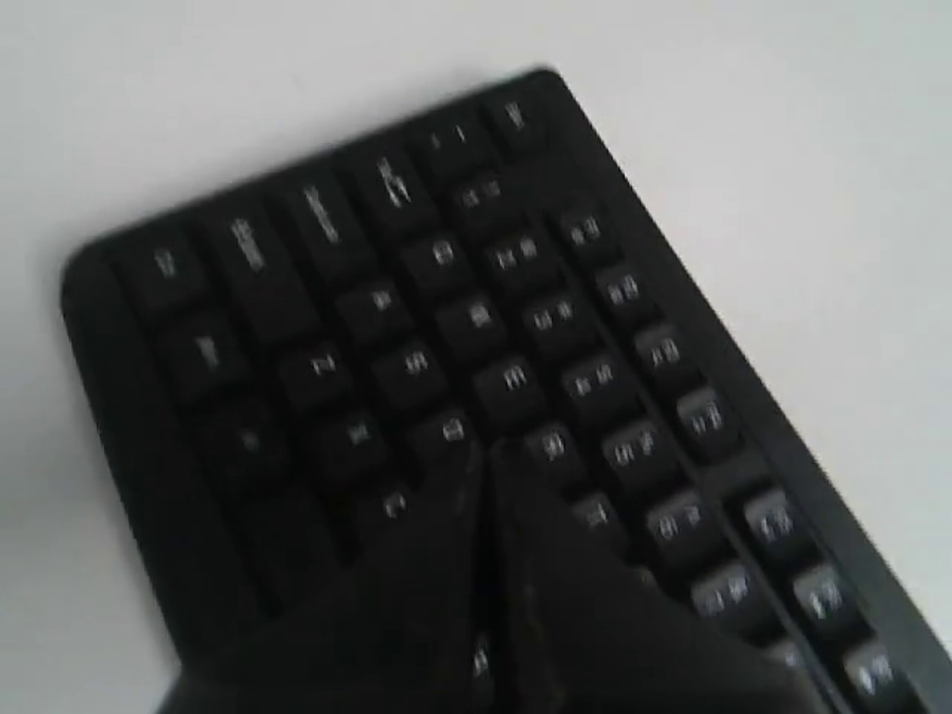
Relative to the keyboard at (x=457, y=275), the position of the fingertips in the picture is lower.
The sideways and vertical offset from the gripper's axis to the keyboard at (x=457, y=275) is 1 centimeter to the left and 2 centimeters up.
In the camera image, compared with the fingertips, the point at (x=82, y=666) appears lower.
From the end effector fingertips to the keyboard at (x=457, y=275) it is 8 centimeters.
